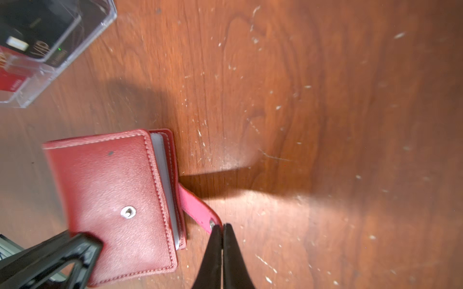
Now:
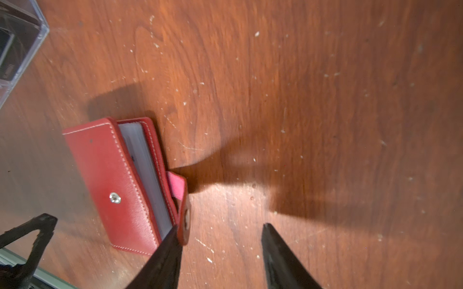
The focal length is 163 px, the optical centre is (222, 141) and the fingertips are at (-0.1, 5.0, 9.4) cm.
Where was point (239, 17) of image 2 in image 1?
[379, 14]
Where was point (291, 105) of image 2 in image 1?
[427, 119]
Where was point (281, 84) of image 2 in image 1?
[418, 95]
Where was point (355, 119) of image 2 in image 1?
out of view
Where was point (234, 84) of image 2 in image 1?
[351, 90]
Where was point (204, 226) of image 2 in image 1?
[271, 244]
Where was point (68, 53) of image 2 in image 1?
[135, 42]
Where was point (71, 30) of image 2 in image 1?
[145, 17]
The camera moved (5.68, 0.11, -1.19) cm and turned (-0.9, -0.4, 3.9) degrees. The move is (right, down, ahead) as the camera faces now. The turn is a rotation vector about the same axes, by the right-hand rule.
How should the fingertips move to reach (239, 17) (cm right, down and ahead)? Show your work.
Same point in image 1: (379, 14)
Lens distortion: small
With the camera's turn undone = (379, 14) rotated by (0.9, 0.4, -3.9) degrees = (374, -2)
Shift in x = 374 - 239 = 135 px
Pixels from centre = 374 - 222 = 152 px
Depth = (focal length * move right - pixels from centre * move ahead) / shift = (163 * 5.68 - 152 * (-1.19)) / 135 = (925.84 - (-180.88)) / 135 = 1106.72 / 135 = 8.2 cm
Right of the camera: about 0.9 cm
Down from the camera: about -5.9 cm
From the fingertips = (right, down, depth) - fingertips = (0.9, -5.9, 8.2) - (-0.1, 5.0, 9.4) = (1.0, -10.9, -1.2) cm
Between the fingers? no
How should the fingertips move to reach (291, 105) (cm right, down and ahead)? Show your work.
Same point in image 1: (427, 119)
Lens distortion: small
With the camera's turn undone = (427, 119) rotated by (0.9, 0.4, -3.9) degrees = (428, 102)
Shift in x = 428 - 291 = 137 px
Pixels from centre = 428 - 222 = 206 px
Depth = (focal length * move right - pixels from centre * move ahead) / shift = (163 * 5.68 - 206 * (-1.19)) / 137 = (925.84 - (-245.14)) / 137 = 1170.98 / 137 = 8.5 cm
Right of the camera = (x - centre x) * depth / focal length = (291 - 222) * 8.5 / 163 = 3.6 cm
Down from the camera = (y - centre y) * depth / focal length = (105 - 141) * 8.5 / 163 = -1.9 cm
From the fingertips = (right, down, depth) - fingertips = (3.6, -1.9, 8.5) - (-0.1, 5.0, 9.4) = (3.7, -6.9, -0.9) cm
Between the fingers? no
